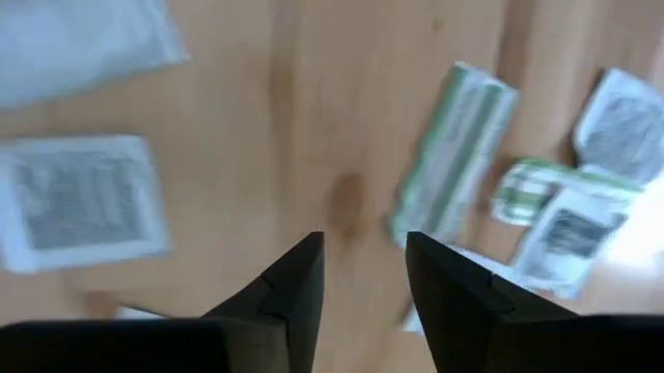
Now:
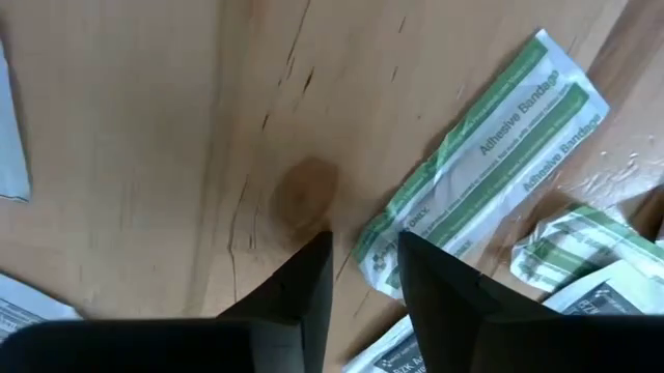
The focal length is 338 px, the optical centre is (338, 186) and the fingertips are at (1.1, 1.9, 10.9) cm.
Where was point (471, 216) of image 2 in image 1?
[457, 185]
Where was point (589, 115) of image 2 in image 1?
[508, 99]
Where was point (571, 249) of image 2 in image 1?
[529, 189]
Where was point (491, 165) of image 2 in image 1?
[458, 148]
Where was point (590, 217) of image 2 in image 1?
[533, 164]
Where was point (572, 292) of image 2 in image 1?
[544, 221]
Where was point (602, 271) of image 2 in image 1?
[557, 201]
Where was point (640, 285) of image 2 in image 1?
[586, 202]
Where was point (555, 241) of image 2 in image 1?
[517, 187]
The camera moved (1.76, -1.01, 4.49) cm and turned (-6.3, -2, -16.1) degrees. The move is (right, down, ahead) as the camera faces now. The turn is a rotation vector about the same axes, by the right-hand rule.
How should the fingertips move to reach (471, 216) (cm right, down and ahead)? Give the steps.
Same point in image 1: (457, 185)
Lens distortion: small
Without the rotation = (457, 185) rotated by (6.3, 2, 16.1) degrees = (471, 183)
Shift in y = 183 - 216 = -33 px
Pixels from centre = 183 - 186 = -3 px
Depth = (focal length * move down - pixels from centre * move ahead) / shift = (338 * (-1.01) - (-3) * 4.49) / (-33) = (-341.38 - (-13.47)) / (-33) = -327.91 / (-33) = 9.9 cm
Right of the camera = (x - centre x) * depth / focal length = (471 - 338) * 9.9 / 338 = 3.9 cm
Down from the camera = (y - centre y) * depth / focal length = (216 - 186) * 9.9 / 338 = 0.9 cm
From the fingertips = (right, down, depth) - fingertips = (3.9, 0.9, 9.9) - (1.1, 1.9, 10.9) = (2.8, -1.0, -1.0) cm
If I closed now, would that point be between the fingertips? maybe
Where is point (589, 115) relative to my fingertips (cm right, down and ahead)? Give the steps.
Same point in image 1: (508, 99)
Lens distortion: small
Without the rotation = (508, 99) rotated by (6.3, 2, 16.1) degrees = (552, 112)
Shift in x = 552 - 589 = -37 px
Pixels from centre = 552 - 338 = 214 px
Depth = (focal length * move right - pixels from centre * move ahead) / shift = (338 * 1.76 - 214 * 4.49) / (-37) = (594.88 - 960.86) / (-37) = -365.98 / (-37) = 9.9 cm
Right of the camera: about 7.5 cm
Down from the camera: about -2.1 cm
From the fingertips = (right, down, depth) - fingertips = (7.5, -2.1, 9.9) - (1.1, 1.9, 10.9) = (6.4, -4.0, -1.0) cm
If I closed now, would that point be between the fingertips? no
